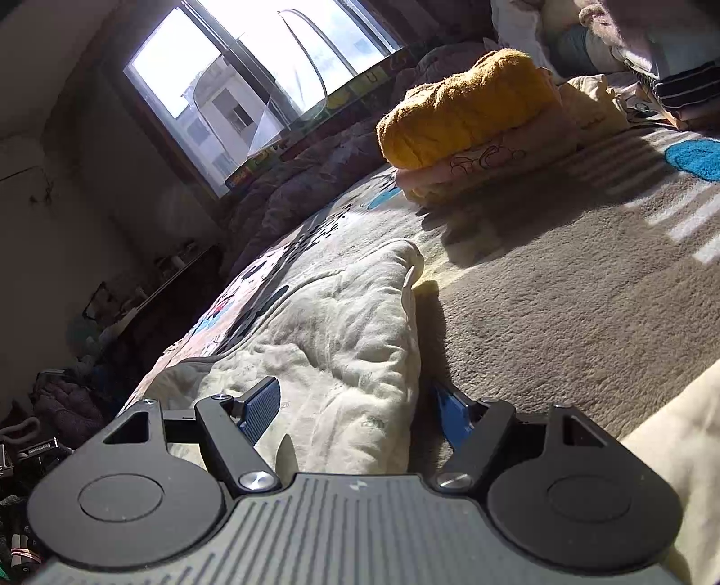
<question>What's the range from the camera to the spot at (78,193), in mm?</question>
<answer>1706 mm</answer>
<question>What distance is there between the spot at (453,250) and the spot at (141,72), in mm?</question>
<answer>2388 mm</answer>
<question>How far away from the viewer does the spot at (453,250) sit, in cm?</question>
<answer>24.3 cm</answer>
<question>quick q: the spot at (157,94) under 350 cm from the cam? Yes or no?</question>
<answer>yes</answer>
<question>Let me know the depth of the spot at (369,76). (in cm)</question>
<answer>132.8 cm</answer>
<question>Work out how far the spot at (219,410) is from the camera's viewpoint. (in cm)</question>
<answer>8.6 cm</answer>
